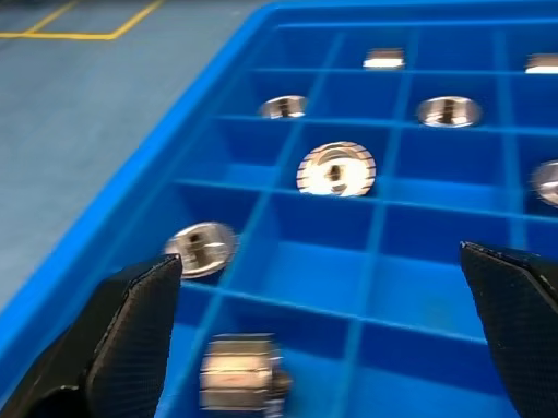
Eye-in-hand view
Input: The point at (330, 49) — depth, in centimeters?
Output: It's about 28.5 centimeters away.
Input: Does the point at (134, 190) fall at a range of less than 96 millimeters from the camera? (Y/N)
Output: N.
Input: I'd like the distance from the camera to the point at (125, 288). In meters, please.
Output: Depth: 0.077 meters.
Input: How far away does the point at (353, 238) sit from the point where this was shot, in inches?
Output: Approximately 7.6 inches.
